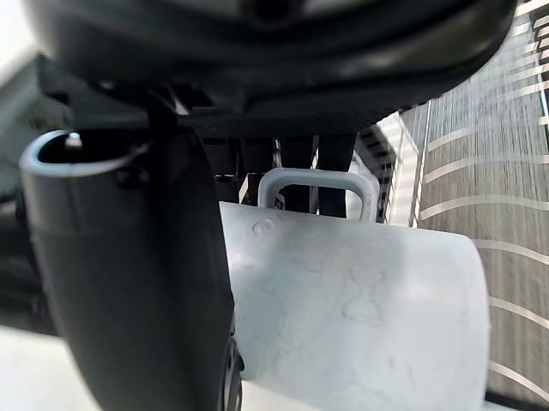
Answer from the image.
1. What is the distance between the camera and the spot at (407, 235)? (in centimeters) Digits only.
8.6
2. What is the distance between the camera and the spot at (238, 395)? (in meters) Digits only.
0.073
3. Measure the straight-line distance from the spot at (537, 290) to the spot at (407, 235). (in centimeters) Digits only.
58.2
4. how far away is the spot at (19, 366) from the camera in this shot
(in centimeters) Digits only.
17.7
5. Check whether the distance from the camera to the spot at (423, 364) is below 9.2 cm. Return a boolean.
True
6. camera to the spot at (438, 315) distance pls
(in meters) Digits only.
0.069
